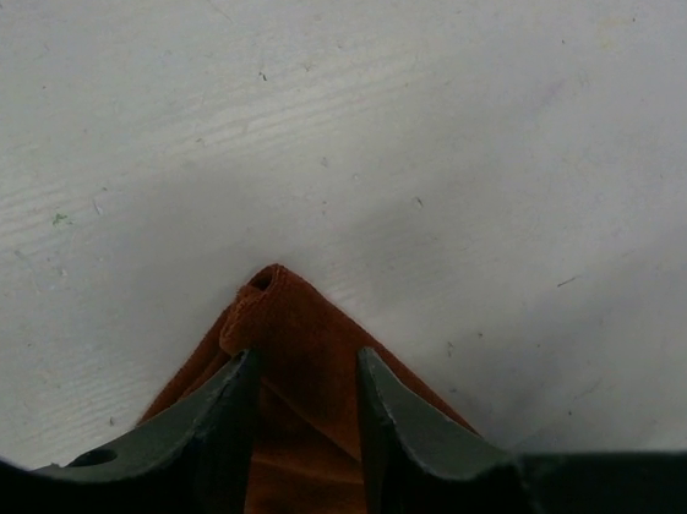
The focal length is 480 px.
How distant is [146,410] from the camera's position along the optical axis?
0.585 feet

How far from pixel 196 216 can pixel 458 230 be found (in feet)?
0.345

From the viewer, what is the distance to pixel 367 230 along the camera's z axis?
190 millimetres

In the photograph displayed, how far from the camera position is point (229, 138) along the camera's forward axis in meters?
0.172

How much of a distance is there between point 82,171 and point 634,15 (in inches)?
9.04

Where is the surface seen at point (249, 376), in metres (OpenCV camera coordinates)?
(-0.024, 0.031, 0.122)

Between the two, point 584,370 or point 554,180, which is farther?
point 584,370

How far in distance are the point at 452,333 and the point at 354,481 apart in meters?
0.075

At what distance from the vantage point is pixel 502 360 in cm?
21.6

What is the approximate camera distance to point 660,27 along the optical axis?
211 mm

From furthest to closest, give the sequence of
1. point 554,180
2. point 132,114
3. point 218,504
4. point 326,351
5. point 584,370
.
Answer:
point 584,370, point 554,180, point 326,351, point 132,114, point 218,504

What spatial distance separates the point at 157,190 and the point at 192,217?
0.050 ft

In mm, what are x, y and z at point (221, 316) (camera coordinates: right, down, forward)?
(-46, 23, 179)

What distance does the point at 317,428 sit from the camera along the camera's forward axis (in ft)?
0.608

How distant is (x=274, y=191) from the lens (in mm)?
179

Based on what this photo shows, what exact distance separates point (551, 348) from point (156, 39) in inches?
8.15

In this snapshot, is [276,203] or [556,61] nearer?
[276,203]

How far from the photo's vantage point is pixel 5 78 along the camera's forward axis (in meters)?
0.151

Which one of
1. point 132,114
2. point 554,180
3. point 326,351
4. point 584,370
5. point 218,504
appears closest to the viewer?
point 218,504

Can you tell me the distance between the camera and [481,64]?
192 mm

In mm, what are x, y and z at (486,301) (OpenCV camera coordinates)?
(63, 20, 209)

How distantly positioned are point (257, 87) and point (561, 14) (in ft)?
0.420

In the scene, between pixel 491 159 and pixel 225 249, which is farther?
pixel 491 159
